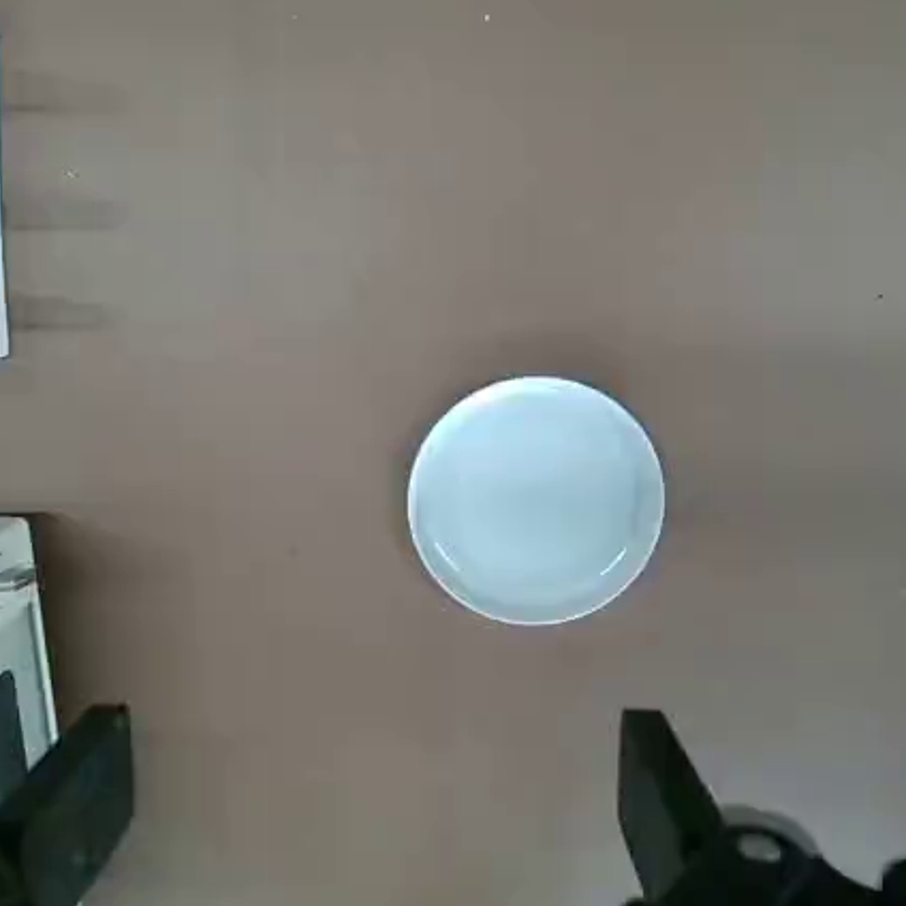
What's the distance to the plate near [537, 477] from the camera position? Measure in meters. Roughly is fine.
0.61
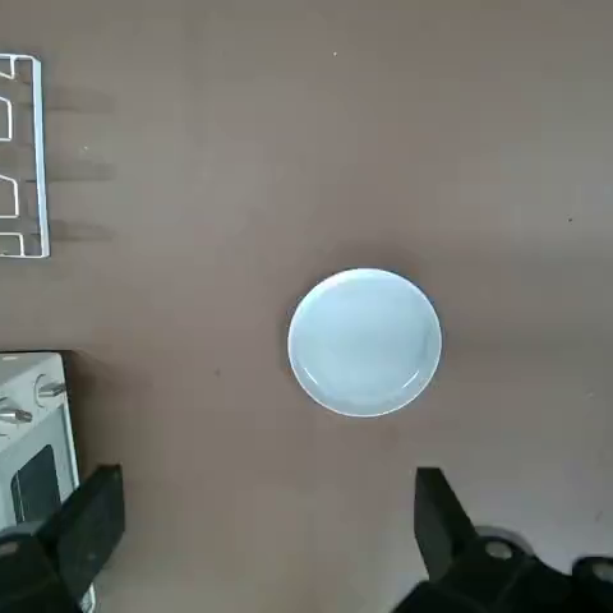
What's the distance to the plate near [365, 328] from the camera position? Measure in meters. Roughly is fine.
0.61
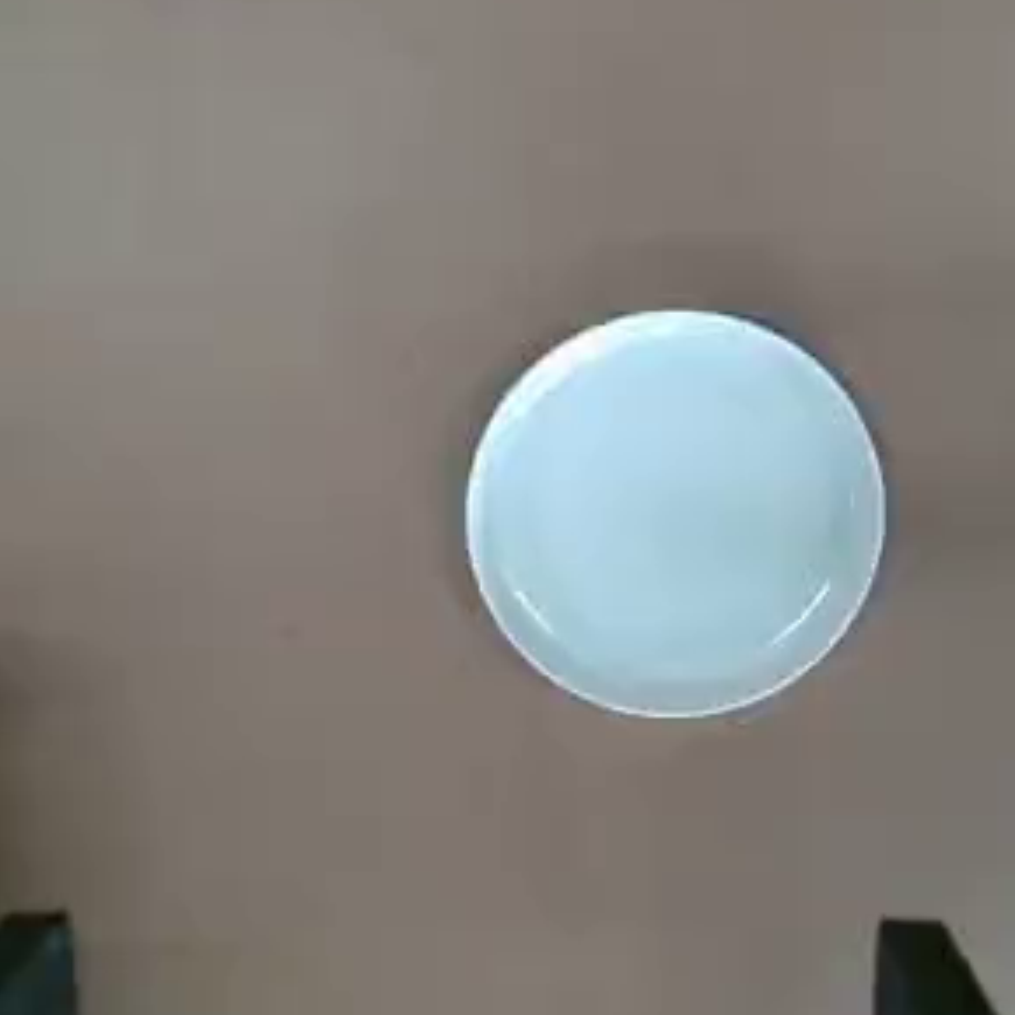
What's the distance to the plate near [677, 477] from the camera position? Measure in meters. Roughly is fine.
0.61
